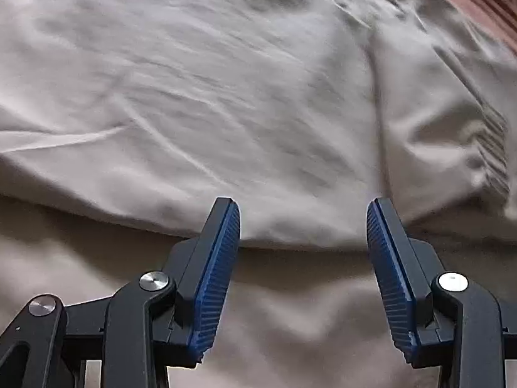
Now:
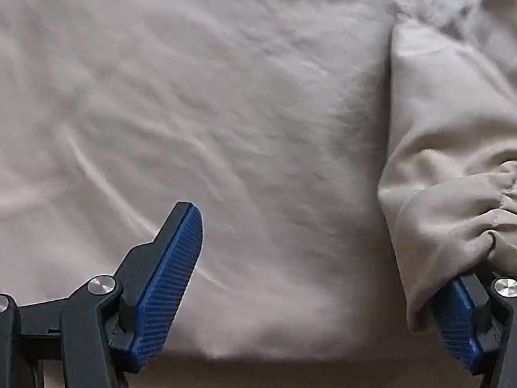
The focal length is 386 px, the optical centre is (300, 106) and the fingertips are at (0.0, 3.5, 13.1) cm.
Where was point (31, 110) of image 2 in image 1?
[88, 85]
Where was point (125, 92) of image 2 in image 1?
[156, 72]
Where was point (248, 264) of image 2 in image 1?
[254, 179]
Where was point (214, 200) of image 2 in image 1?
[225, 139]
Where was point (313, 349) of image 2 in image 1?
[313, 237]
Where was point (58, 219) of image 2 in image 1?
[117, 148]
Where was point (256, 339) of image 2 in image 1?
[270, 226]
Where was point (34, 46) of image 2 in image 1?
[84, 45]
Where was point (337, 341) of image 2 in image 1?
[333, 232]
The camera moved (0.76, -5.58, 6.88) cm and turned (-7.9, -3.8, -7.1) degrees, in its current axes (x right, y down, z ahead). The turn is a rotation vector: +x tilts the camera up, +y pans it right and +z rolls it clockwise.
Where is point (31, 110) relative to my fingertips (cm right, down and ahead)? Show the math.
In image 1: (88, 85)
Lens distortion: too large to triangulate
Depth by eye: about 13.0 cm
Right of the camera: about -11.1 cm
Down from the camera: about 0.2 cm
Offset = (right, down, depth) - fingertips = (-11.1, 0.2, 13.0) - (0.0, 3.5, 13.1) = (-11.1, -3.3, -0.1) cm
Would closing now pinch that exact spot? no
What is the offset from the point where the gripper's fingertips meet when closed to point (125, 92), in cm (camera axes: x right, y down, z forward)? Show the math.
In image 1: (156, 72)
Lens distortion: large, but it mostly cancels out here
With the camera's turn undone = (156, 72) rotated by (7.9, 3.8, 7.1) degrees = (190, 3)
Shift in y = 3 - 92 = -89 px
Pixels from centre = 3 - 106 = -103 px
Depth = (focal length * move down - pixels from centre * move ahead) / shift = (386 * (-5.58) - (-103) * 6.88) / (-89) = (-2153.88 - (-708.64)) / (-89) = -1445.24 / (-89) = 16.2 cm
Right of the camera: about -8.0 cm
Down from the camera: about -0.6 cm
Offset = (right, down, depth) - fingertips = (-8.0, -0.6, 16.2) - (0.0, 3.5, 13.1) = (-8.0, -4.1, 3.1) cm
Would closing now pinch that exact spot? no
